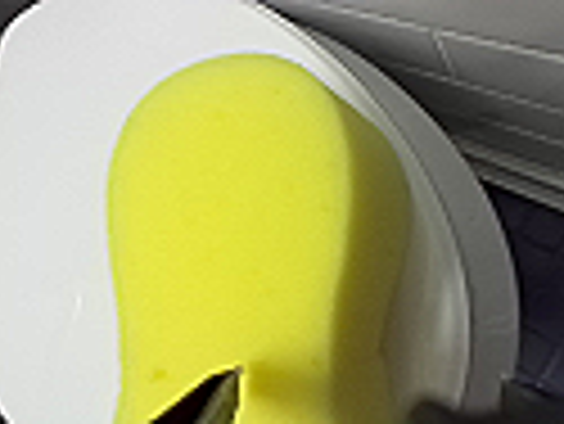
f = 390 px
depth to the point at [539, 340] (centimeters) = 50.0
d_depth(the point at [494, 178], the point at [507, 146]) (centimeters) = 12.1
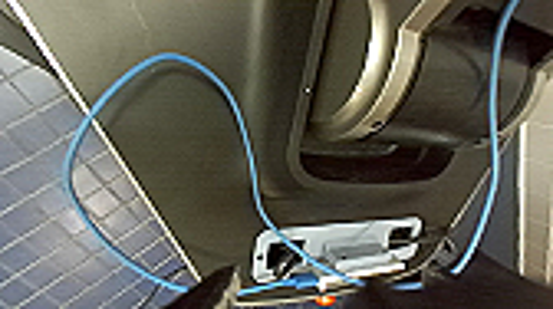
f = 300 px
depth to the point at [521, 205] (centimeters) = 117.1
d_depth(the floor at [51, 215], the point at [515, 37]) (centimeters) = 28.0
